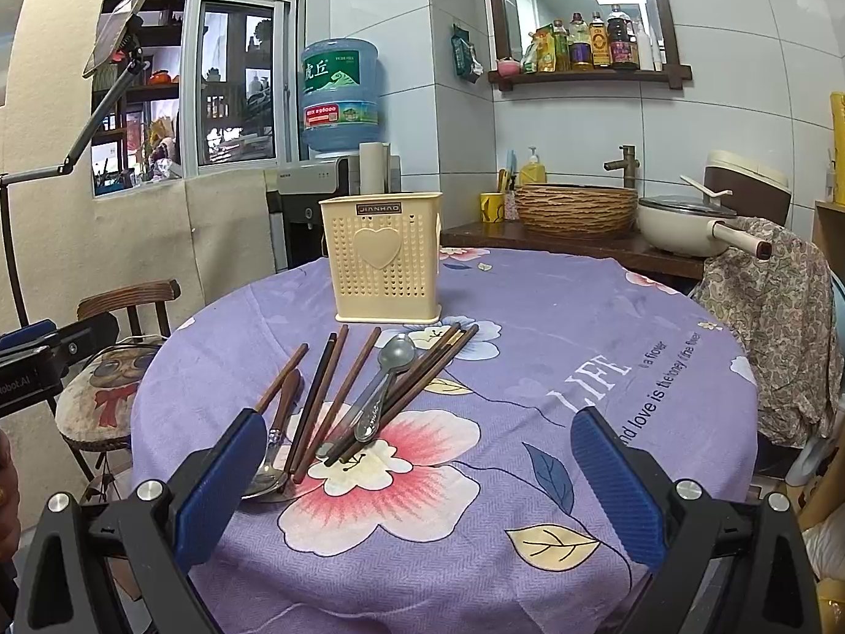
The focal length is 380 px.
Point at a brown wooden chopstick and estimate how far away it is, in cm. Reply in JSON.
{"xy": [302, 349], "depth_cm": 39.5}
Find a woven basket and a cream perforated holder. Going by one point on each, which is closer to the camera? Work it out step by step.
Woven basket: pixel (547, 208), depth ≈ 94.7 cm
Cream perforated holder: pixel (381, 241), depth ≈ 43.6 cm
Compare the depths: 43.6 < 94.7
Closer: cream perforated holder
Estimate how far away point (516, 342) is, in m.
0.40
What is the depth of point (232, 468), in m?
0.08
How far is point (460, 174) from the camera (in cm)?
124.7
